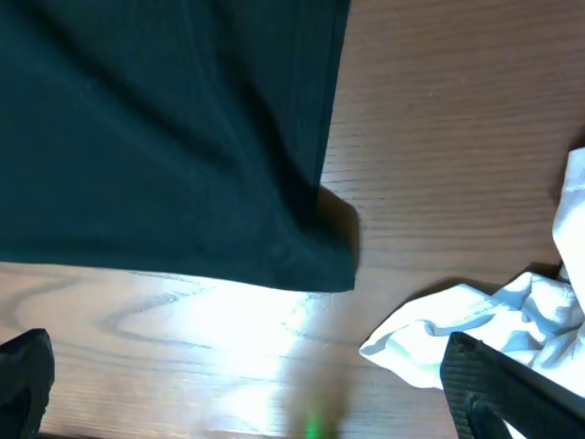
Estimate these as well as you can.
Looking at this image, is the cloth at column 560, row 323 placed to the right or the left of the dark fabric at column 94, row 132?
A) right
B) left
Answer: A
Picture-wise, does getting the cloth at column 560, row 323 to the dark fabric at column 94, row 132 require moving it down or up?
A) down
B) up
Answer: B
